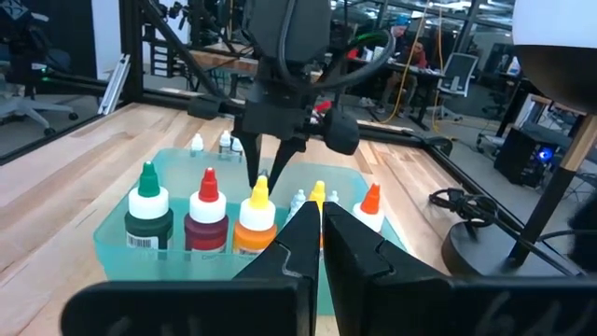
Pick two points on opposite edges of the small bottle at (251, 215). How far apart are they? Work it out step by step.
Physical size ≈ 2.8 cm
Edge pixels: (239, 215), (274, 215)
Size in the image = 274 − 239 = 35 px
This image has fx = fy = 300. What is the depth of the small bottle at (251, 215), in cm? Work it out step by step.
Distance = focal length × physical size / size in the image = 300 × 2.8 / 35 = 24.0 cm
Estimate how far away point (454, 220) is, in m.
0.461
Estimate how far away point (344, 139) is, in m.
0.322
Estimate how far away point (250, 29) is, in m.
0.230
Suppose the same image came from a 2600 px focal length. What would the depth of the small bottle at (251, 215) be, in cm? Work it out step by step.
Distance = focal length × physical size / size in the image = 2600 × 2.8 / 35 = 208.0 cm
